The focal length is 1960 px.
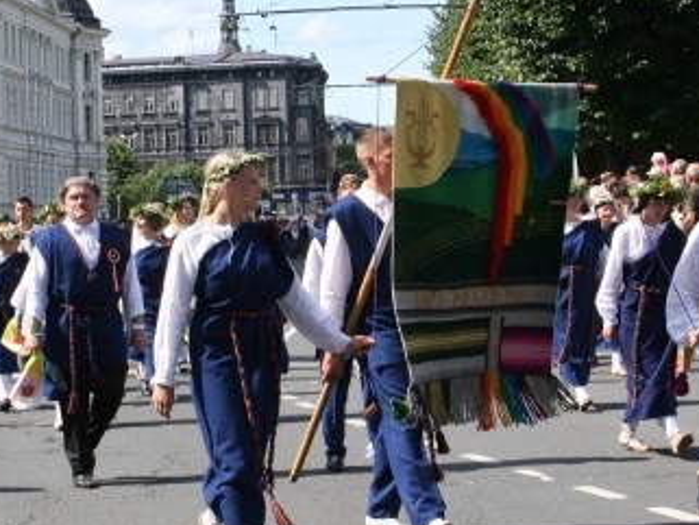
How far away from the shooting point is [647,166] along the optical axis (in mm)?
37782

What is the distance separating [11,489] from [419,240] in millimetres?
4097

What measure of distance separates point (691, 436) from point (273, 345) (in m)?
5.00

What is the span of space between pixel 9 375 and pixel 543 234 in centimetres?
969

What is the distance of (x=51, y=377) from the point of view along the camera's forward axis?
43.0 ft

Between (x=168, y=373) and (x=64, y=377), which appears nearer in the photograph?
(x=168, y=373)

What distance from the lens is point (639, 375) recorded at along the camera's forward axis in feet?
45.0

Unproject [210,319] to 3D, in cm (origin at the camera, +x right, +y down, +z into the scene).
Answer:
(-63, 25, 882)

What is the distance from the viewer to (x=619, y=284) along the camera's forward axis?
45.2 feet

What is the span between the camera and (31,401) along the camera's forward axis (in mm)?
17241

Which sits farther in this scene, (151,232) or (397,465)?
(151,232)

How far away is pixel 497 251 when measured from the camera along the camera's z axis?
977 cm

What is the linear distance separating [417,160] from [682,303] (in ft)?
5.26

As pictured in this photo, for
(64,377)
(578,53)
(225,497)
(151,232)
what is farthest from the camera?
(578,53)

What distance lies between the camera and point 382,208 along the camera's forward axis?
31.8 feet

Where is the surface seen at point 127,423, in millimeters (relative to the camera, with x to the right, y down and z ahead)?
(-1862, 1351, 16444)

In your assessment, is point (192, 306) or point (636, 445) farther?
point (636, 445)

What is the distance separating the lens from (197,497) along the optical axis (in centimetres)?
1151

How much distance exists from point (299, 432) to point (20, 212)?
593 cm

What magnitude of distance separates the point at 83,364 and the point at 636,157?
1051 inches

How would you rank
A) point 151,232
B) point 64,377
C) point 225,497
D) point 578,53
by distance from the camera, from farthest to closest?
point 578,53 → point 151,232 → point 64,377 → point 225,497

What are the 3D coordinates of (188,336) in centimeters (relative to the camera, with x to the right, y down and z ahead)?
(-76, 35, 924)

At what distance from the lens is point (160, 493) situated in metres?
11.8
